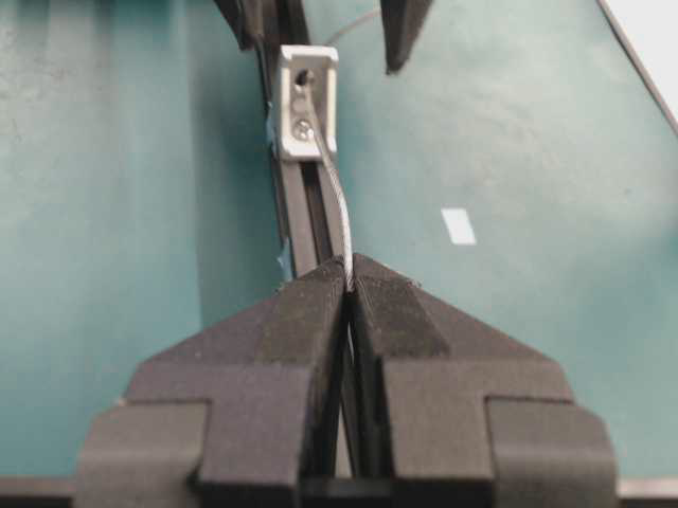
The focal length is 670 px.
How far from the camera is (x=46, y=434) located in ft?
0.664

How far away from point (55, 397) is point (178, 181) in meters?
0.096

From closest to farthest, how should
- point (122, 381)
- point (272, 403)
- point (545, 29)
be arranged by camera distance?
point (272, 403)
point (122, 381)
point (545, 29)

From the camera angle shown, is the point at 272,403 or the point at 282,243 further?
the point at 282,243

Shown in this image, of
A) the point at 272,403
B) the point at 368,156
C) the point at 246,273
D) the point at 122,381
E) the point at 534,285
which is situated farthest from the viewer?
the point at 368,156

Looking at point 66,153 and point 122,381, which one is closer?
point 122,381

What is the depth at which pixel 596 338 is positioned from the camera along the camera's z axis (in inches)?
10.26

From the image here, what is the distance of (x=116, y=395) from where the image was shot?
0.213 m

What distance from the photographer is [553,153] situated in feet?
1.035

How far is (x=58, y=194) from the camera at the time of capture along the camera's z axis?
0.827ft

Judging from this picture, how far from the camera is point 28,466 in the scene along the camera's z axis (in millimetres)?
197

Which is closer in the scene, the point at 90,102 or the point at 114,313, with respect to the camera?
the point at 114,313

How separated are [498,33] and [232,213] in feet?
0.633

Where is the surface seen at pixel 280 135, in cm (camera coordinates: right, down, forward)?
(-1.7, -4.0, 23.6)

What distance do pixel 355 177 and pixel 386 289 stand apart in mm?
159

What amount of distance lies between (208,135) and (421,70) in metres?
0.116

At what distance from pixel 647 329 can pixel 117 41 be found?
25.9 centimetres

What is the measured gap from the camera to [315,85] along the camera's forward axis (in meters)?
0.240

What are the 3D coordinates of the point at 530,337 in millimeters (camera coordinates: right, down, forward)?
(77, 33, 255)

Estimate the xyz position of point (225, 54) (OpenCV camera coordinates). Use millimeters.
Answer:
(-48, -91, 314)

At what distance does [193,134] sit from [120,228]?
0.182ft

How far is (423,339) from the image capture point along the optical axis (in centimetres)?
10.4

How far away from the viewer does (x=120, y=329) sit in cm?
22.6
